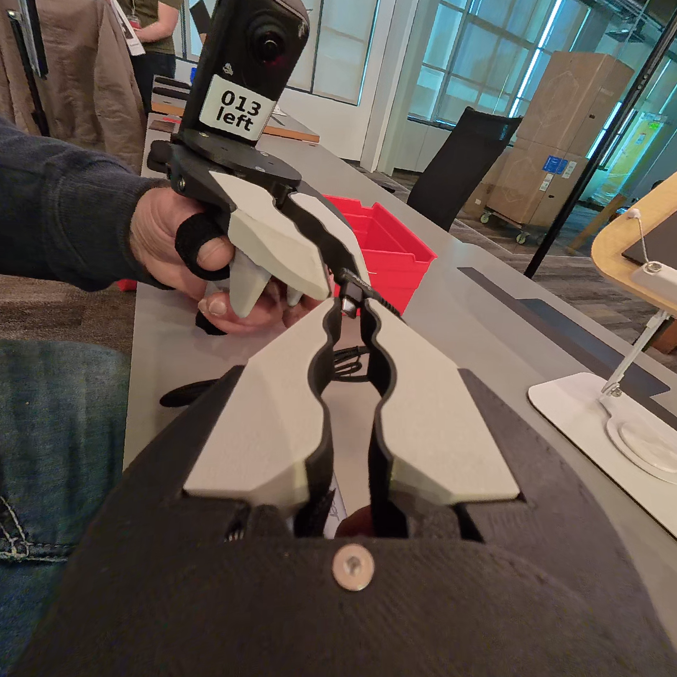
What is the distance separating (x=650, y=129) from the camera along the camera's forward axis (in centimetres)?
398.2

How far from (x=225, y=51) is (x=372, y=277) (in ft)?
0.897

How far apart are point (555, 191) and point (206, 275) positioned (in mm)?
4153

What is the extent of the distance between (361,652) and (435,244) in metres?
0.844

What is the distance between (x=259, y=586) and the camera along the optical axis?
48 millimetres

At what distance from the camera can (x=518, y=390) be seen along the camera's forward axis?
0.406 meters

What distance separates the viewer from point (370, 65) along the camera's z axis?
14.738 ft

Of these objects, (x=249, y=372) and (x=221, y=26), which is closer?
(x=249, y=372)

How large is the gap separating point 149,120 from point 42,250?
136.5 centimetres

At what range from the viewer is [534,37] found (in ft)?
15.771

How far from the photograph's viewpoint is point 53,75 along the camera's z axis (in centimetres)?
153.7

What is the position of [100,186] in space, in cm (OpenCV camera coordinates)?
(-16.4, -10.5, 24.0)

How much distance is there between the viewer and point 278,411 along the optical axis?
8.1 centimetres

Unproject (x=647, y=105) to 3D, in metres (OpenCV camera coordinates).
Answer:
(3.882, -2.909, 4.031)

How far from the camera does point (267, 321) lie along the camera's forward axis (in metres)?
0.228

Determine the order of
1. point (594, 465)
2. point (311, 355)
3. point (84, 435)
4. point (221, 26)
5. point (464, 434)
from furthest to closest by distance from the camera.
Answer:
point (594, 465)
point (84, 435)
point (221, 26)
point (311, 355)
point (464, 434)

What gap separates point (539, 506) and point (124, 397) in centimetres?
37.4

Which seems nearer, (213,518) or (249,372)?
(213,518)

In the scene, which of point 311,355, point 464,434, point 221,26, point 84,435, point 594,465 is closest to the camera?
point 464,434

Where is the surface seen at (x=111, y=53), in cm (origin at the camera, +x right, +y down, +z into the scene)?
(-97.2, -122.4, 148.2)

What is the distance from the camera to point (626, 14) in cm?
420.4

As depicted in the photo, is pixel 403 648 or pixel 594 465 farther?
pixel 594 465

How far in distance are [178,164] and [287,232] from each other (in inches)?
2.71
